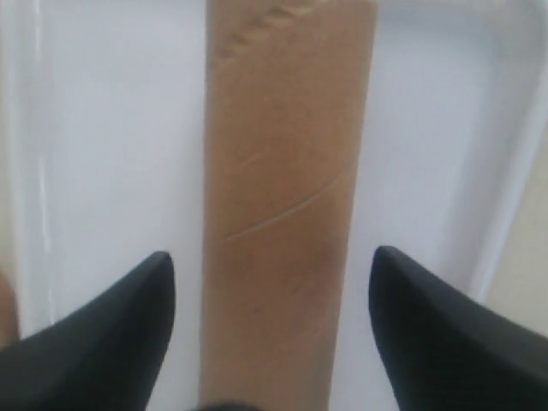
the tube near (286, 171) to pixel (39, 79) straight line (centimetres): 11.8
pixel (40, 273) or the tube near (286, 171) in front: tube near (286, 171)
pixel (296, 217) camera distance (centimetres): 11.4
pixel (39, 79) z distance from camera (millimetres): 168
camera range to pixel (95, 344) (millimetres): 67
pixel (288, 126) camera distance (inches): 4.2
